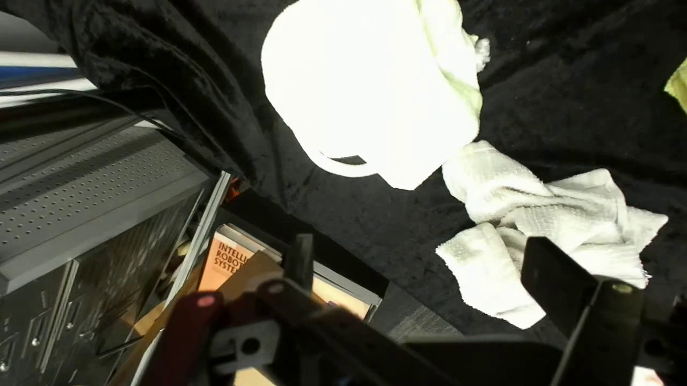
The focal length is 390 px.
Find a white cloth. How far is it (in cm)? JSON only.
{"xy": [373, 62], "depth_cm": 34.8}
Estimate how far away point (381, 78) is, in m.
0.354
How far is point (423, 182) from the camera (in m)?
0.432
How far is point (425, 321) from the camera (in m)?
1.565
